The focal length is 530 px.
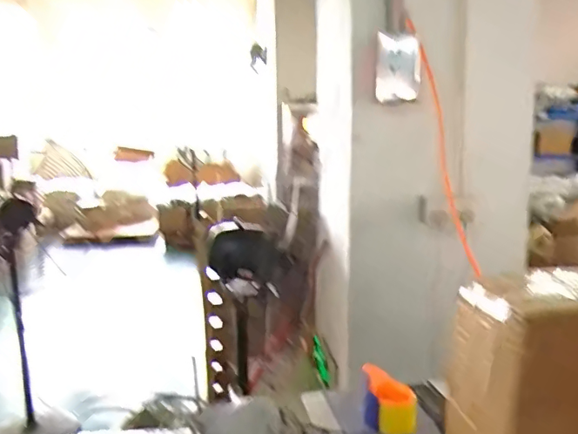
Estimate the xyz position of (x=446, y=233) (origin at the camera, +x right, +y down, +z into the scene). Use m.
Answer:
(0.523, 0.057, 1.748)

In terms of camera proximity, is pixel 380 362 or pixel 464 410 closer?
pixel 464 410

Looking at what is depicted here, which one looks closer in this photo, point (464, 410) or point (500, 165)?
point (464, 410)

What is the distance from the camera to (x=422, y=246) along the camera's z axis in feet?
5.811

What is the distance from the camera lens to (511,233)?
174.2 cm

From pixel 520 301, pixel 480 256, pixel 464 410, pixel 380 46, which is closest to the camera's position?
pixel 520 301

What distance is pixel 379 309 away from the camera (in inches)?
72.19

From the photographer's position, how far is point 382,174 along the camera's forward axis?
165.9 cm

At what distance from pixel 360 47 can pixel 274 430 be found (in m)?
1.081

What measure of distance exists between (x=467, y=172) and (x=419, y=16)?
49.7 centimetres

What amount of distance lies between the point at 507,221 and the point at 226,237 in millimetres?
947

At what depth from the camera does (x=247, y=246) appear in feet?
4.640

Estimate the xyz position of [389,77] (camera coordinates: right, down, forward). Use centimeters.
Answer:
(30.0, -41.4, 156.4)

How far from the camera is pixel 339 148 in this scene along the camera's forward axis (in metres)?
1.844

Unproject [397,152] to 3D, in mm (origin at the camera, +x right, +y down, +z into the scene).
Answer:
(340, -201, 1647)

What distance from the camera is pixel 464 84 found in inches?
62.80

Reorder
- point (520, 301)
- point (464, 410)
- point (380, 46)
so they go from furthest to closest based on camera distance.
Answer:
1. point (380, 46)
2. point (464, 410)
3. point (520, 301)

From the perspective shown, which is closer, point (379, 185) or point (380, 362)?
point (379, 185)

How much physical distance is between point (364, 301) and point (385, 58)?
0.804 meters

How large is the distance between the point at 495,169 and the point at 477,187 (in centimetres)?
8.8

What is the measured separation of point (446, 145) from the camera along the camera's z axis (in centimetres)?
162.5

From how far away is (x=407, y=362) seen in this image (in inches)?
73.25

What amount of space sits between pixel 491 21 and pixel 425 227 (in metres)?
0.656
